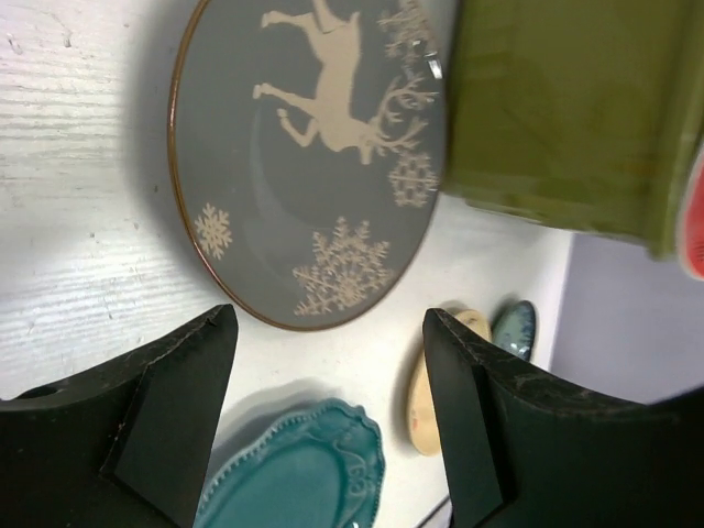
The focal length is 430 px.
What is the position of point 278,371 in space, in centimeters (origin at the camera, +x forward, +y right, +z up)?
(27.7, -4.2, -6.6)

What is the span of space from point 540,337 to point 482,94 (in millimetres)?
489

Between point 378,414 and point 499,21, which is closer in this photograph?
point 499,21

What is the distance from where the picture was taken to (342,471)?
340 millimetres

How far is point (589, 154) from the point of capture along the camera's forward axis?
0.844 ft

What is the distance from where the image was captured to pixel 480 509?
87 mm

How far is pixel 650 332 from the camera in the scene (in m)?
0.696

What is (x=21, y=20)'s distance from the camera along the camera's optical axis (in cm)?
14.9

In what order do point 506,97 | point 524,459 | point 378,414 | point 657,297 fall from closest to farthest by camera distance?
point 524,459 → point 506,97 → point 378,414 → point 657,297

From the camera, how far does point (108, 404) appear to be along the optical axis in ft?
0.236

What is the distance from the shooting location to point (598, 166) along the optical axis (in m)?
0.254

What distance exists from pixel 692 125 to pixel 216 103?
0.781 feet

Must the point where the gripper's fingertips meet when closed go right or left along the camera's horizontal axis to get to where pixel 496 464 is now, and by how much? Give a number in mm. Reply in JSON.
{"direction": "right", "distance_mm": 33}

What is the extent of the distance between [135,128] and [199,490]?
5.75 inches

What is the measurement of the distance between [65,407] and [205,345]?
0.056 m

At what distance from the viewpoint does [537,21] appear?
0.277 m

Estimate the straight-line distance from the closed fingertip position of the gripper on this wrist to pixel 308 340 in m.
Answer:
0.147

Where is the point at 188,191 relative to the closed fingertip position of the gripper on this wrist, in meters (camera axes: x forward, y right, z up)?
(0.039, -0.063, 0.050)

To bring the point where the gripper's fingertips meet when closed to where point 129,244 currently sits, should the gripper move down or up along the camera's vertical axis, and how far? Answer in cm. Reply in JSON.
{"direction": "up", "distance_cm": 2.7}

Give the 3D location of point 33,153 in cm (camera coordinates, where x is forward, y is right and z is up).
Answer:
(15.9, -11.5, 4.3)

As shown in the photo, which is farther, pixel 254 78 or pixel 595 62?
pixel 595 62

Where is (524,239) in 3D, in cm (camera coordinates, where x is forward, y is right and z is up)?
(54.1, 22.7, 3.6)

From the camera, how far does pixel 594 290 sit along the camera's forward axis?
73.6 centimetres

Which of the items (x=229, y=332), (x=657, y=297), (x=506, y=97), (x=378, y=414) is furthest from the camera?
(x=657, y=297)

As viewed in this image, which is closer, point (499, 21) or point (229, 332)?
point (229, 332)

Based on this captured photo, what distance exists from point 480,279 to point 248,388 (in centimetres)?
30.1

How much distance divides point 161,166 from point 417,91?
185 mm
